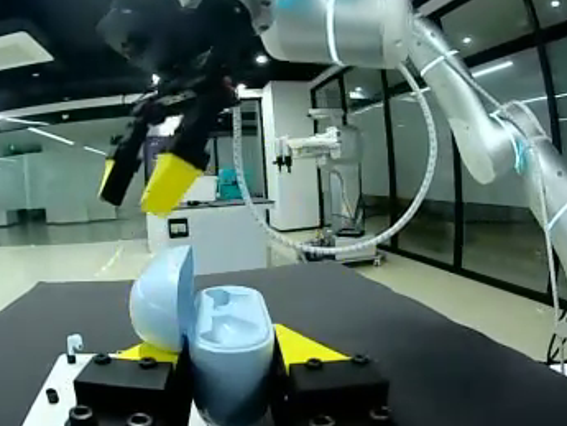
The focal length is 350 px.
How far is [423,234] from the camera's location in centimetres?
334.7

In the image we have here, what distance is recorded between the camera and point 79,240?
14.061 ft

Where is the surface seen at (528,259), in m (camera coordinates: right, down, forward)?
(1.924, 0.372, 2.194)

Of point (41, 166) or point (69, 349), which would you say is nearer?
point (69, 349)

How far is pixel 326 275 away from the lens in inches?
27.31

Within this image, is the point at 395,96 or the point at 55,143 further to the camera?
the point at 55,143

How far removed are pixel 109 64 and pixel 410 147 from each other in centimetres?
389.8

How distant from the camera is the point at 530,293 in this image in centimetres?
198.7

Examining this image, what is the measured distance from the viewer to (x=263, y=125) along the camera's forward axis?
4873 mm

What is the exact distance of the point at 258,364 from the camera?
0.094m

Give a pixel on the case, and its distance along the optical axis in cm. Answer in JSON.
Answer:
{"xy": [240, 321], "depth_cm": 10.2}

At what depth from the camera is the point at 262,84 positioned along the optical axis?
4840 mm

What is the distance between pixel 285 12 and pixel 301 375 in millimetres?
352

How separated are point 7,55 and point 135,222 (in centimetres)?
285.7

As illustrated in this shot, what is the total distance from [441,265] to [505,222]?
0.752 metres

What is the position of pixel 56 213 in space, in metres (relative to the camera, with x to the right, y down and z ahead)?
(-3.348, 0.029, 4.359)

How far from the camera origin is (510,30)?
210.0cm

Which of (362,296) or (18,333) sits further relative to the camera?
(362,296)
